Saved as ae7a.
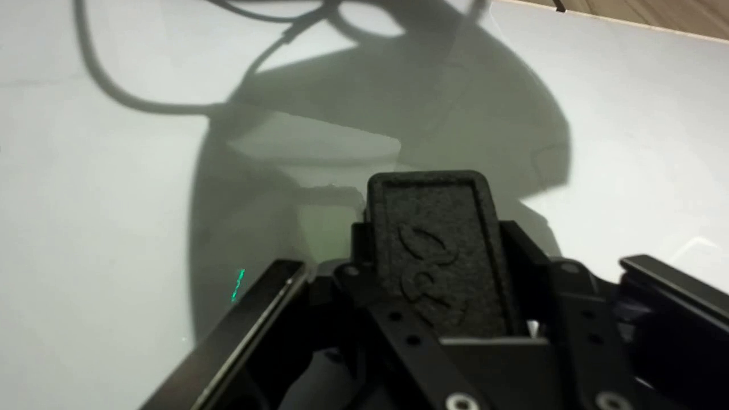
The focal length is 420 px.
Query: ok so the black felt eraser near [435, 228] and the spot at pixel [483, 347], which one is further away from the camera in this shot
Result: black felt eraser near [435, 228]
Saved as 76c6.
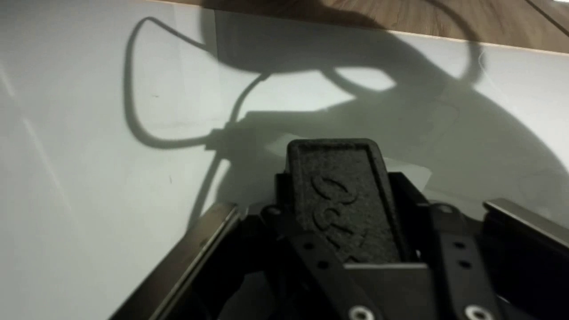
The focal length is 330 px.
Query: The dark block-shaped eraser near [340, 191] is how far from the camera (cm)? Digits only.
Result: 15.4
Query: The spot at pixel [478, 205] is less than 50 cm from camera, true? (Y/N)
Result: Y
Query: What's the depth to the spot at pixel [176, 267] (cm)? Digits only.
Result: 9.2
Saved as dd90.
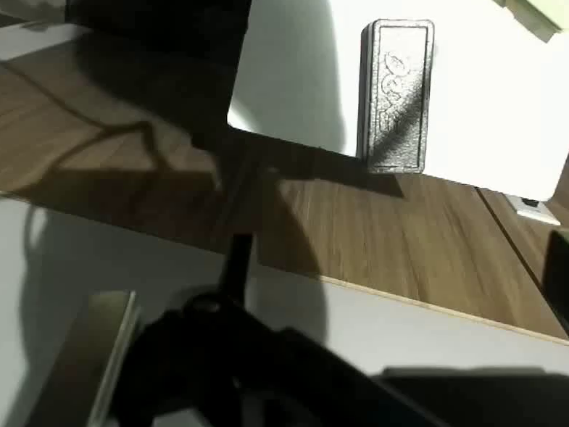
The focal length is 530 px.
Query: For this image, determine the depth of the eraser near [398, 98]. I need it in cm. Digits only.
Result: 45.3
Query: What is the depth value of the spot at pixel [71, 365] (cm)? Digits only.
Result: 9.7
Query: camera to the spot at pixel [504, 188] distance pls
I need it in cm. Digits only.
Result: 46.4
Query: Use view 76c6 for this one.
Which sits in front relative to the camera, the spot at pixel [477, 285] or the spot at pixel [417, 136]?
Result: spot at pixel [477, 285]
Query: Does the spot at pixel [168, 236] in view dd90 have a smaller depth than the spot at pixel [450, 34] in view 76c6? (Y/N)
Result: N
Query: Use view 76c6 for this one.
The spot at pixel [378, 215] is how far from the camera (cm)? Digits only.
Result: 14.4
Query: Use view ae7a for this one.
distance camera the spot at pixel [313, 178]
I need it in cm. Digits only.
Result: 24.4
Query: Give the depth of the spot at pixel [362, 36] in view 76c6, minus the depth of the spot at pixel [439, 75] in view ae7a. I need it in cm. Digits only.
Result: 10.9
